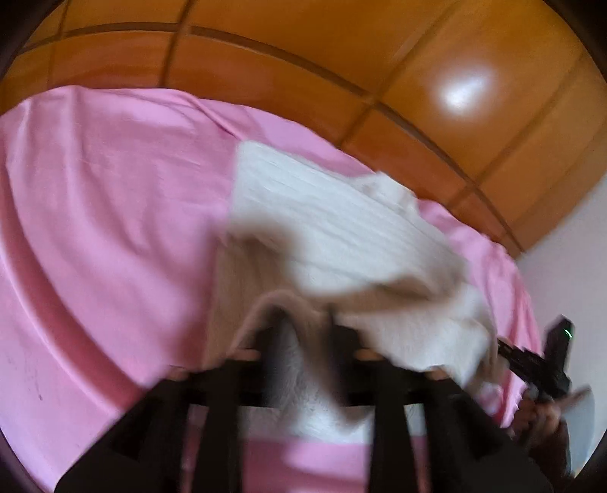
[request] Tell me the distance from the camera to the spot at pixel column 209, row 167. Answer in metres.
[reply] 0.238 m
[request] Is the spot at pixel column 268, row 79 nearer to the camera than the spot at pixel column 307, row 246, or the other way round?
[reply] The spot at pixel column 307, row 246
[request] Estimate the distance from the camera to the spot at pixel column 325, row 55. Answer in metres.
[reply] 0.298 m
[request] Quick one: depth of the spot at pixel column 219, row 79, in metres?
[reply] 0.324 m
[request] How far are the spot at pixel column 401, row 94 and the spot at pixel column 268, row 79 from each other, in metres?
[reply] 0.260 m
[request] Let me check the distance from the spot at pixel column 307, row 246 to the spot at pixel column 219, row 79. Answer in metres.
[reply] 0.366 m
